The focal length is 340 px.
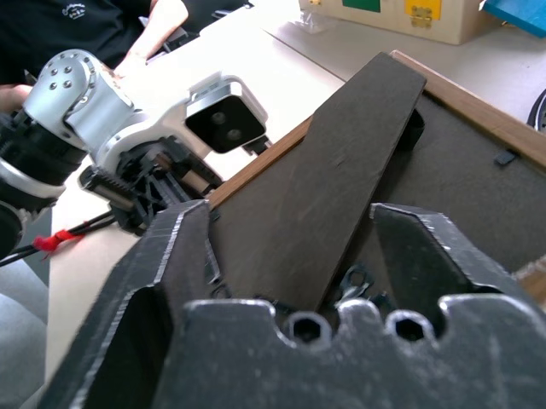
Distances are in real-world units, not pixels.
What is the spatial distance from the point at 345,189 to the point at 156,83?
518 millimetres

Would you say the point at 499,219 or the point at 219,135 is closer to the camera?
the point at 499,219

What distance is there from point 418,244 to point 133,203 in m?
0.167

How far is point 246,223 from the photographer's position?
0.624ft

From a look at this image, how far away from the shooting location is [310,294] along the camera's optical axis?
0.143 meters

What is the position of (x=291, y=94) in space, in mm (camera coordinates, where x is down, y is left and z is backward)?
(-135, -28, -410)

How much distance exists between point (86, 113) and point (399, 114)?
0.663 feet

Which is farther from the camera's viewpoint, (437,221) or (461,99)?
(461,99)

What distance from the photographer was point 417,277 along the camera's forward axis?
0.258ft

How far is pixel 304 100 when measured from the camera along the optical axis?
15.40 inches

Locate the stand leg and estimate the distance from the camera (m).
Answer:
(341, 197), 0.153 m

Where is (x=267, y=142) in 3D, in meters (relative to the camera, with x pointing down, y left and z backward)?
(-0.044, 0.001, -0.241)

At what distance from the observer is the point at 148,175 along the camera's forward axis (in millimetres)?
200

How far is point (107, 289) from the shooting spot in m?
0.063

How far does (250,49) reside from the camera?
0.537 meters

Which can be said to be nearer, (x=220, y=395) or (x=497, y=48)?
(x=220, y=395)

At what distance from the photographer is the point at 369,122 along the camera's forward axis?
0.160 metres

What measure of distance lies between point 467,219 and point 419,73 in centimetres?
7.3
